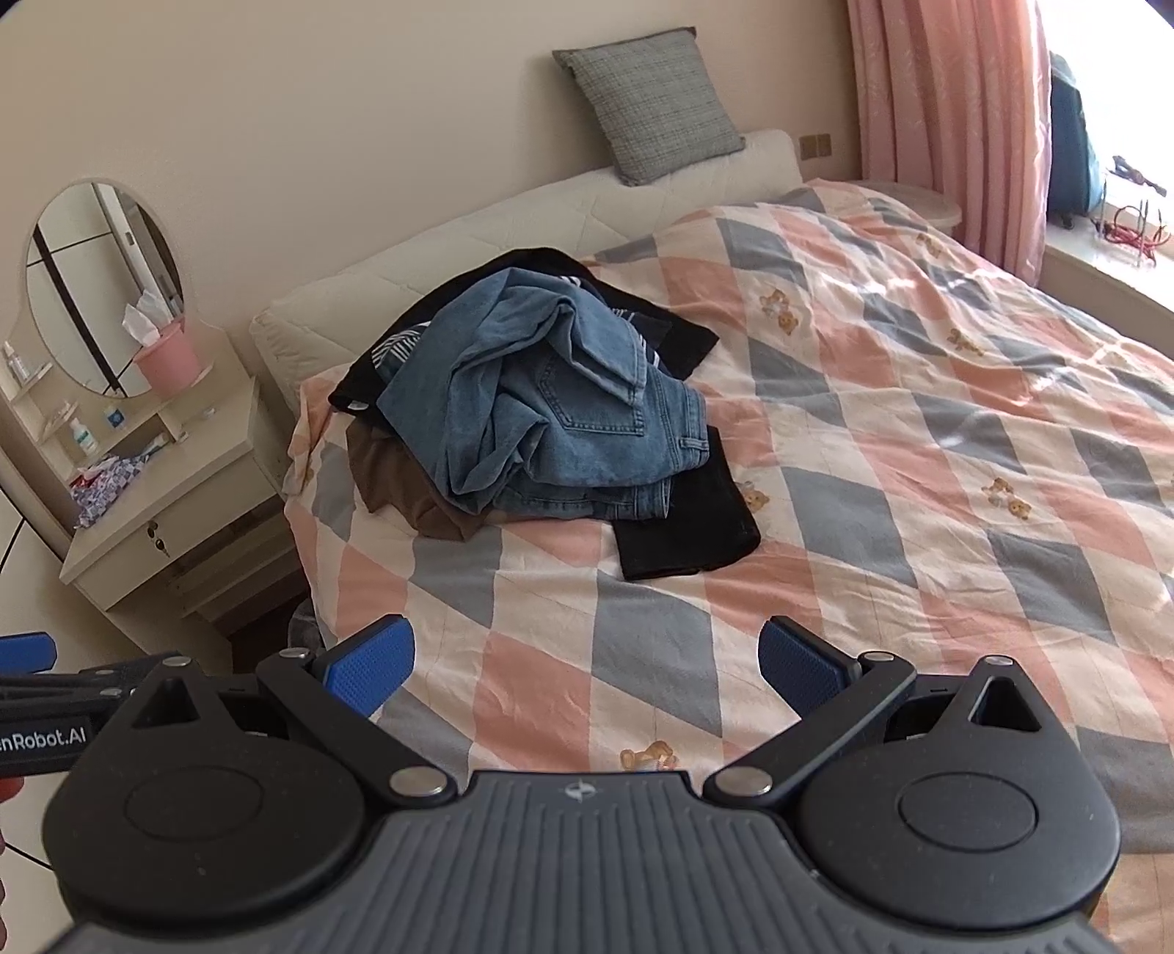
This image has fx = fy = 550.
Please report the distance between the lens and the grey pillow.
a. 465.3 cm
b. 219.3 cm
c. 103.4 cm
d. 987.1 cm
c.
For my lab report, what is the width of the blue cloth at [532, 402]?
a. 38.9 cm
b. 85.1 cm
a.
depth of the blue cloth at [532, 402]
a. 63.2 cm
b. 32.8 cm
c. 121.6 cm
a.
